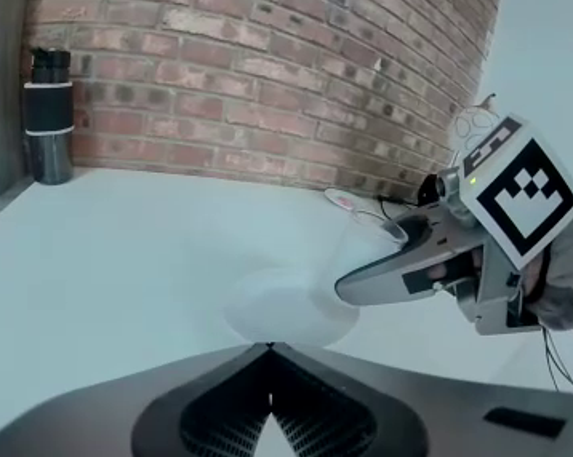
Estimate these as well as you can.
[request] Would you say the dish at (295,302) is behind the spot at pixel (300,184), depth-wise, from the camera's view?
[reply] no
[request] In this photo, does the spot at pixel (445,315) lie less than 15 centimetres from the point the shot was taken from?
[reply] no
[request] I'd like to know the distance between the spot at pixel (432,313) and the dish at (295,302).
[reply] 238 millimetres
